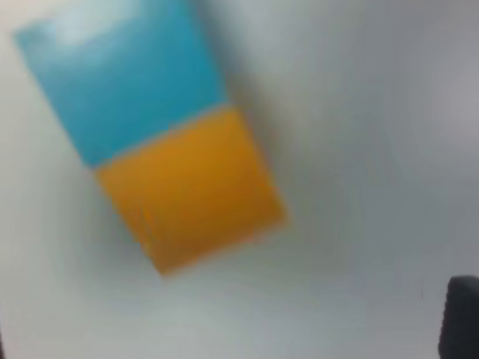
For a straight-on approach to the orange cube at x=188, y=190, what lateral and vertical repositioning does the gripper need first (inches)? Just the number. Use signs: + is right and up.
-0.2, 0.6

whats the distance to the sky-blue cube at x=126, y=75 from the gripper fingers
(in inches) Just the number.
2.4

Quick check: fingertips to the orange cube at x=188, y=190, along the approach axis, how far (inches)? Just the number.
1.2

